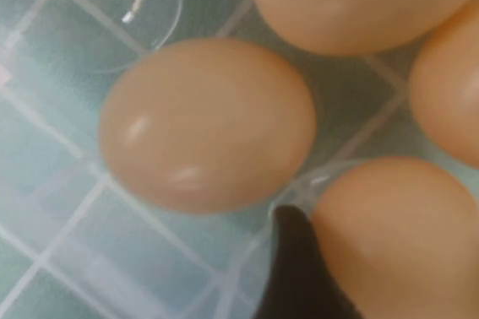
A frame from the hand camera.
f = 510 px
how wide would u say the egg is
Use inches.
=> 2.0in
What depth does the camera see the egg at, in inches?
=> 4.2in
